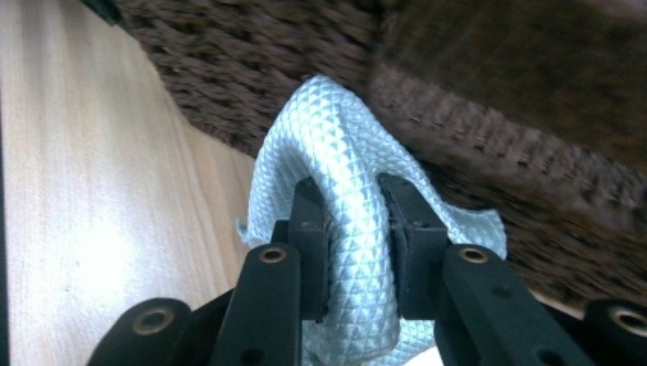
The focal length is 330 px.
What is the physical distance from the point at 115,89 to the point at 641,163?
0.217 metres

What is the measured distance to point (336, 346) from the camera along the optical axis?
0.076 metres

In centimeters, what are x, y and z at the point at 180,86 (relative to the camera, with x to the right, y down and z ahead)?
(-6.0, -4.1, 14.0)

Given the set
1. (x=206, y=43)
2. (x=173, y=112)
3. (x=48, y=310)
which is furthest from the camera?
(x=173, y=112)

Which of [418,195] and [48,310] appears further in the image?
[48,310]

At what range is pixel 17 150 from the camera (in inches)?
6.50

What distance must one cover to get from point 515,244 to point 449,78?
8.2cm

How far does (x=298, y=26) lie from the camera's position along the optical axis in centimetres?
8.1

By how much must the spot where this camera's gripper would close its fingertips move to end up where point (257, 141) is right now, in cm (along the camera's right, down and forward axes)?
(-3.9, -2.5, 3.8)

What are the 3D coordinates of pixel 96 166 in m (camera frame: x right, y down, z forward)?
(-0.112, -0.008, 0.164)

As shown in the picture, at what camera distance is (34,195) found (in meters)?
0.157

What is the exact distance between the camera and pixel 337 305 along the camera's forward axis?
7.6 cm

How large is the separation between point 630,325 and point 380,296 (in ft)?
0.142

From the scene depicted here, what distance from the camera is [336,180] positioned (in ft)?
0.261

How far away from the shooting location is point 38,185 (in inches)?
6.26

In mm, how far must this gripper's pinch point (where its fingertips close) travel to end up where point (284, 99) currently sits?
41

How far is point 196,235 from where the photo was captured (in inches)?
6.05

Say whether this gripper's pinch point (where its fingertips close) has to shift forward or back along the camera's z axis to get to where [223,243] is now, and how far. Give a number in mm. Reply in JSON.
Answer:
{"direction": "forward", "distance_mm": 41}

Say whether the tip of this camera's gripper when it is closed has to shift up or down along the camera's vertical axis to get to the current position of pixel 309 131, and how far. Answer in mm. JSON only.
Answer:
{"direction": "up", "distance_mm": 19}

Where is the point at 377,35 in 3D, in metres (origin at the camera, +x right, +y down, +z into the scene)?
(0.012, -0.031, 0.071)

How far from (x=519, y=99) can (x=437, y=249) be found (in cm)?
3.5

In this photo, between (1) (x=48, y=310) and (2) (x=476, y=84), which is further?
(1) (x=48, y=310)

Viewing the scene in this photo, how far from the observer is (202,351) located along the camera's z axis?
60 millimetres

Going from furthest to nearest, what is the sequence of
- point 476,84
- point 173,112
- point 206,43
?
point 173,112, point 206,43, point 476,84

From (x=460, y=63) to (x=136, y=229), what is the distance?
0.151 metres

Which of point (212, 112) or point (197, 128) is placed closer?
point (212, 112)

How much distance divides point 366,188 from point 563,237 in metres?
0.072
